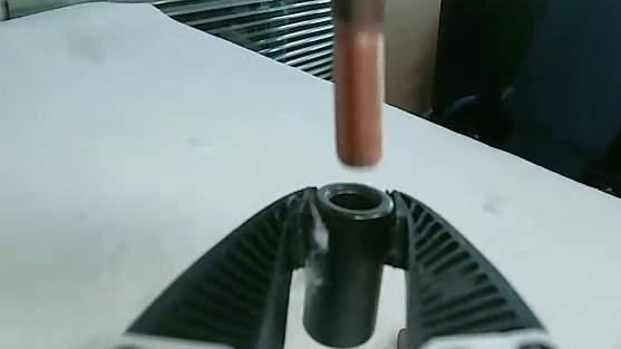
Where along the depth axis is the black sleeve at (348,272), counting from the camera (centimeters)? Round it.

Approximately 12 cm.

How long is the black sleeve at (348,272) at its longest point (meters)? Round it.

Approximately 0.04 m.

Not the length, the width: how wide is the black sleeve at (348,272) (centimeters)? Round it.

Approximately 2 cm.

